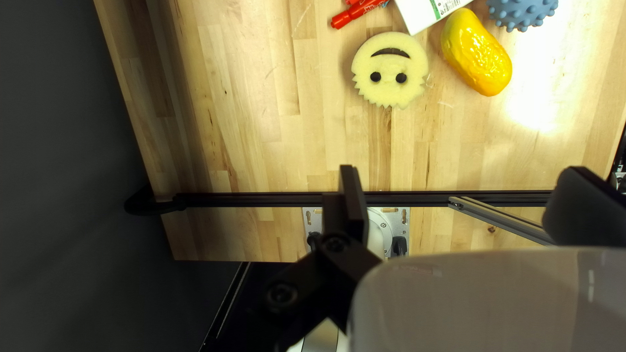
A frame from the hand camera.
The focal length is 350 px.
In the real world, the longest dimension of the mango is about 11.4 cm.
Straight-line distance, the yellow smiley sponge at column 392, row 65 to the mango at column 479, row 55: 10.7 cm.
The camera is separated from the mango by 43.6 cm.
